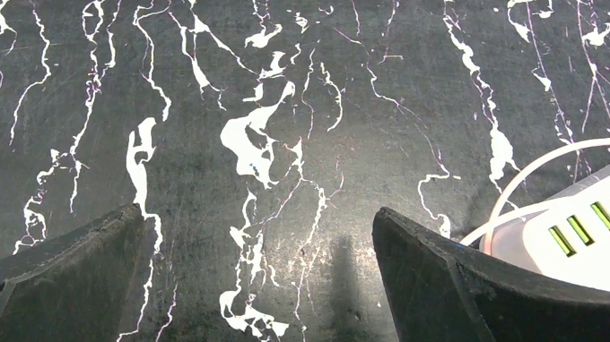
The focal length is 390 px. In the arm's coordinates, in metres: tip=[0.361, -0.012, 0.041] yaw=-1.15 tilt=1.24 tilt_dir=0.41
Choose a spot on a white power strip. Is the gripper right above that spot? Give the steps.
White power strip: at (580, 243)
Going straight down, the gripper lands at: (256, 230)
Error right in the picture ≈ 0.124 m
Error up in the picture ≈ -0.011 m
Picture right, in the arm's axes = (cos(yaw), sin(yaw)) = (cos(-1.15), sin(-1.15)) = (0.408, -0.913)
Picture up, in the arm's axes = (-sin(yaw), cos(yaw)) = (0.913, 0.408)
Move = error right · picture right + error up · picture up = 0.124 · (0.408, -0.913) + (-0.011) · (0.913, 0.408) = (0.041, -0.118) m
Goal = tip + move = (0.361, -0.012) + (0.041, -0.118) = (0.402, -0.130) m
Distance to move = √(0.041² + (-0.118)²) = 0.125 m
Lined up (within 0.02 m)? 0.125 ≥ 0.02, so no
